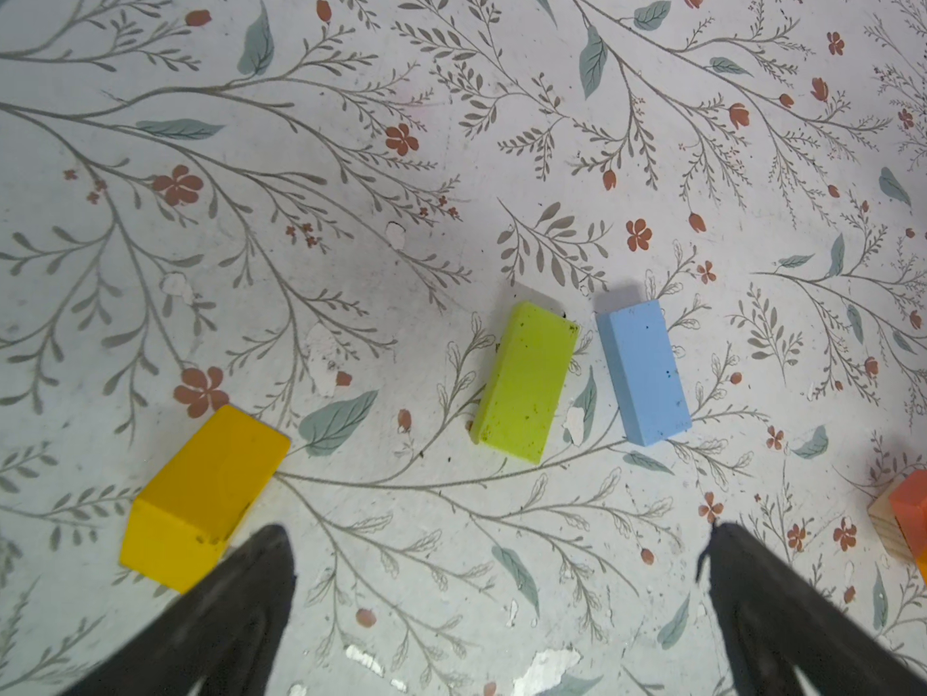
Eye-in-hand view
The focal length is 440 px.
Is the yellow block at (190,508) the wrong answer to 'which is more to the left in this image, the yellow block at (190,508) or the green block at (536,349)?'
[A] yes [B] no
[B] no

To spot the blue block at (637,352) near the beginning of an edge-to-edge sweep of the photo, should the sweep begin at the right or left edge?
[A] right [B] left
[A] right

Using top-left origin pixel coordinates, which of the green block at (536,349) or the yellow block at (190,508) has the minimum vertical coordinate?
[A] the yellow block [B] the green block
[B] the green block

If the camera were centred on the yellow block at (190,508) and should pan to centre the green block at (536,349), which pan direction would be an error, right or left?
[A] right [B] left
[B] left

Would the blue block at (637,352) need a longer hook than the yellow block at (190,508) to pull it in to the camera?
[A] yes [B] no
[A] yes

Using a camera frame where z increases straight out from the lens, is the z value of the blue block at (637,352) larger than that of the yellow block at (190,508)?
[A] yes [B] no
[A] yes

